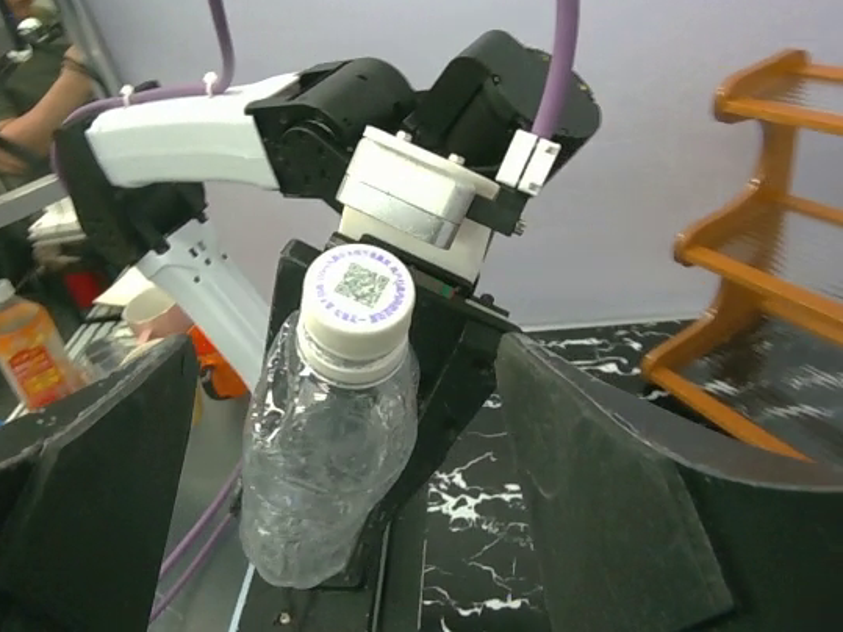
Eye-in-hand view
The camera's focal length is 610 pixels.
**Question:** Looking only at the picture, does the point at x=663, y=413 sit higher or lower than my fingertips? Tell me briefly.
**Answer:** In the picture, the point at x=663, y=413 appears lower than the fingertips.

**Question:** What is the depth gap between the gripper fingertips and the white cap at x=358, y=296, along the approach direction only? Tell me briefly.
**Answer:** The white cap at x=358, y=296: 0.013 m.

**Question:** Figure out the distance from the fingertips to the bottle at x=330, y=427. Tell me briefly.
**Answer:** approx 0.042 m

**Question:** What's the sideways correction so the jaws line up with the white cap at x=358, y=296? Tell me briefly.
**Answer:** 0.004 m right, more or less.

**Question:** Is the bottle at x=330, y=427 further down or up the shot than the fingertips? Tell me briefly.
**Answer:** In the shot, the bottle at x=330, y=427 appears further down.

